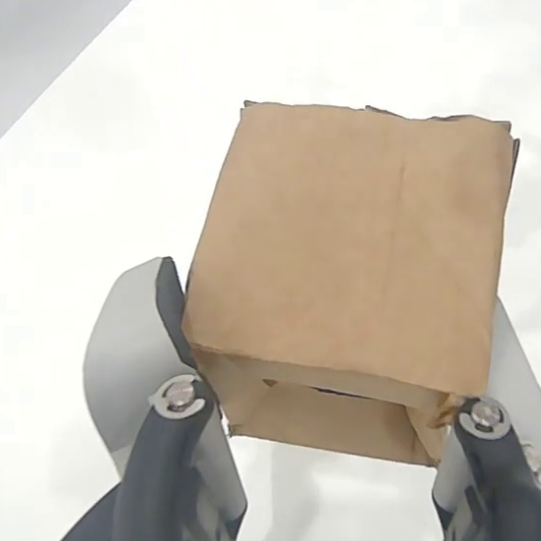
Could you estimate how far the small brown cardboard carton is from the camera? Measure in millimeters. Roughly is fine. 109 millimeters
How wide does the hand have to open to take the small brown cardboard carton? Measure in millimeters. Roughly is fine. 71 millimeters
